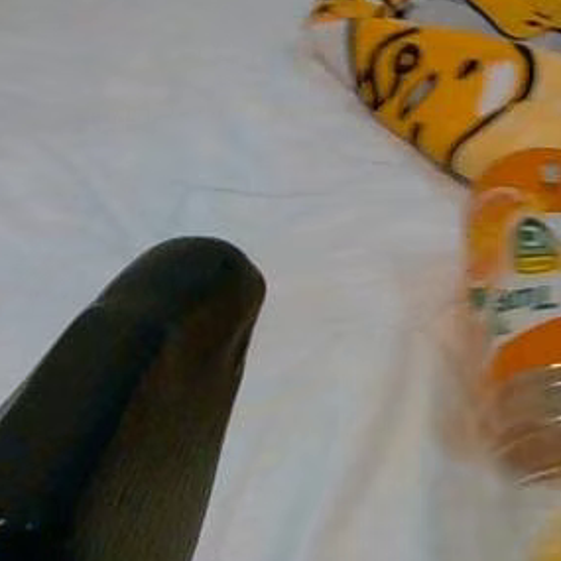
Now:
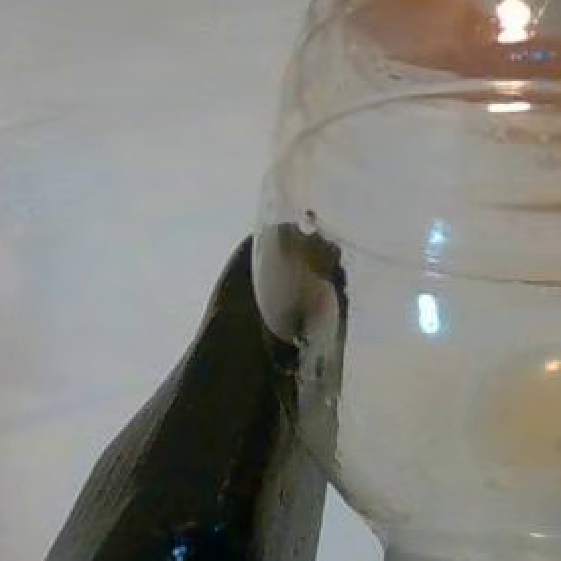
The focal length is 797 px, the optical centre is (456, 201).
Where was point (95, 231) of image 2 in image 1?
out of view
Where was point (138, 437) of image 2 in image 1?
on the gripper
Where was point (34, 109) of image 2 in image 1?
out of view
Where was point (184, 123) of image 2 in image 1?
out of view
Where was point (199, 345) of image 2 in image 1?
on the gripper
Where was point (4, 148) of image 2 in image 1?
out of view
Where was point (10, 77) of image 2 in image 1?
out of view
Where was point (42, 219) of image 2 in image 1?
out of view
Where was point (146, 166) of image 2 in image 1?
out of view
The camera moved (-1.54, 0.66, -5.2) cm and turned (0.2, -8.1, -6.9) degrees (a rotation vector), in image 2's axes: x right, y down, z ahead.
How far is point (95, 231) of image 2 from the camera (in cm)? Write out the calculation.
Same point in image 1: out of view, so can't triangulate
Depth ≈ 35.7 cm
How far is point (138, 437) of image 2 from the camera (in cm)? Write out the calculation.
Same point in image 1: it moves with the camera, so can't triangulate
Depth ≈ 6.5 cm
